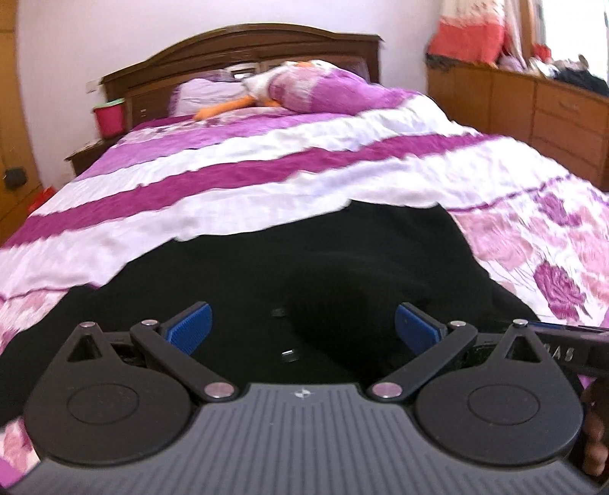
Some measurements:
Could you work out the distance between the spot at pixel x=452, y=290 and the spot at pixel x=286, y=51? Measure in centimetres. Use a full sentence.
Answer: The distance separating the spot at pixel x=452, y=290 and the spot at pixel x=286, y=51 is roughly 203.6 cm.
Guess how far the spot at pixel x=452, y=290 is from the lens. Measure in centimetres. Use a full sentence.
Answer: Seen from the camera, the spot at pixel x=452, y=290 lies at a depth of 25.7 cm.
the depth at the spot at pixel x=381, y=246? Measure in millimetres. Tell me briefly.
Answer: The spot at pixel x=381, y=246 sits 328 mm from the camera.
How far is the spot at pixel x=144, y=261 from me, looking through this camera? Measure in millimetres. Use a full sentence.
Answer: From the lens, the spot at pixel x=144, y=261 is about 339 mm away.
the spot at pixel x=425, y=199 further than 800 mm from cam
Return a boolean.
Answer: False
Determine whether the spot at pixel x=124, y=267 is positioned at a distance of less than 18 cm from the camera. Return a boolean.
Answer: False
